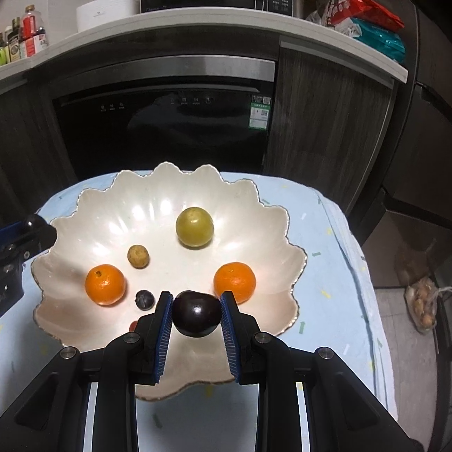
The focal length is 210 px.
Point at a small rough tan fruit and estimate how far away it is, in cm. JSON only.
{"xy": [138, 256], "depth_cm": 23.9}
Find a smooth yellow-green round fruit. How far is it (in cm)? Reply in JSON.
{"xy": [194, 226], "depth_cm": 24.6}
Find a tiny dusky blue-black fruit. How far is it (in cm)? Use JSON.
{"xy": [144, 299], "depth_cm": 21.2}
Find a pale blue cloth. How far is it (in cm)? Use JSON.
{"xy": [324, 271], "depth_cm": 24.3}
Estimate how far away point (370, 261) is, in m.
0.556
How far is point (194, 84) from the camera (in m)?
0.385
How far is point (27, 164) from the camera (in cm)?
43.2
